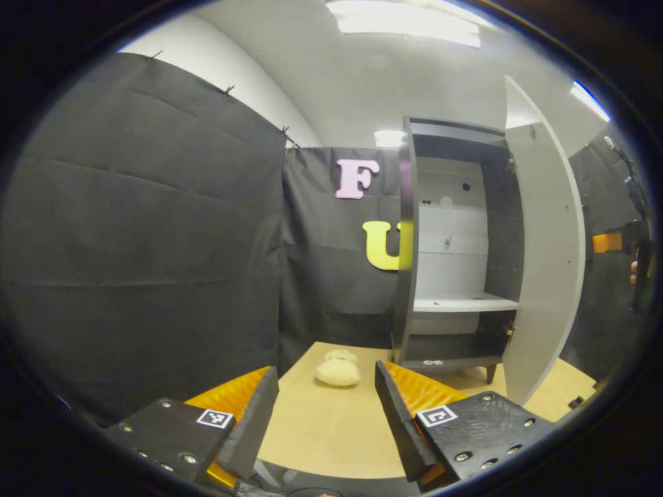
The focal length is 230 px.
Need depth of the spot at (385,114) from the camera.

about 107 in

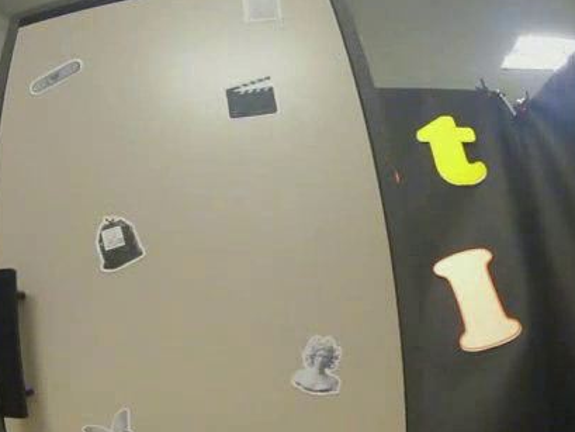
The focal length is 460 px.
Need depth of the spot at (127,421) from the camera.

about 13 in

